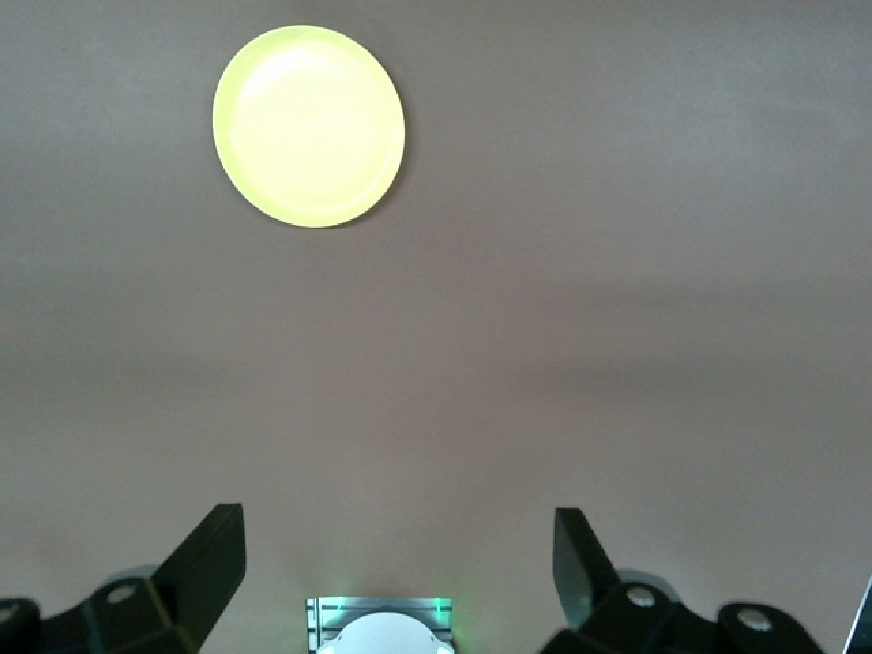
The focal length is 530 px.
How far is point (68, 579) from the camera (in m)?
0.68
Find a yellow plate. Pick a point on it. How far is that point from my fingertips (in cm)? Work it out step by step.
Where the fingertips would meet: at (404, 521), depth: about 16.4 cm
Yellow plate: at (307, 109), depth: about 51.4 cm
Forward = object depth - fingertip depth = 51.4 - 16.4 = 35.0 cm
Right of the fingertips: about -11.9 cm
Down from the fingertips: about -27.5 cm
Distance = sqrt(forward^2 + right^2 + down^2) = sqrt(35.0^2 + (-11.9)^2 + (-27.5)^2) = 46.1 cm
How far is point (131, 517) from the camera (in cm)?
65.5
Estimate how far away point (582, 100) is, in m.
0.52
